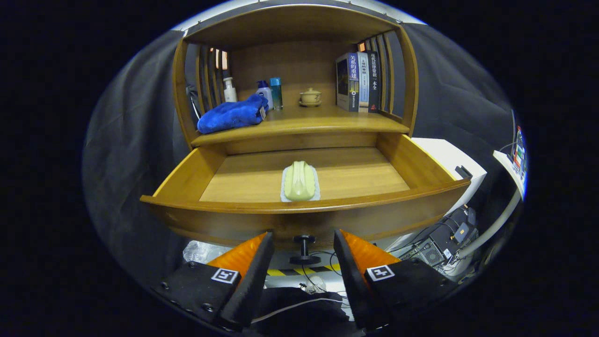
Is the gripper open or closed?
It is open
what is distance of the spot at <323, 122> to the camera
About 34.8 cm
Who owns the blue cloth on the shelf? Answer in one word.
Unknown
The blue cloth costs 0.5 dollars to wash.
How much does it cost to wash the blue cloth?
Washing the blue cloth costs 0.5 dollars.
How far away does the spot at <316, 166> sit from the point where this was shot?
About 40.8 cm
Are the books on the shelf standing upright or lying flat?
Standing upright
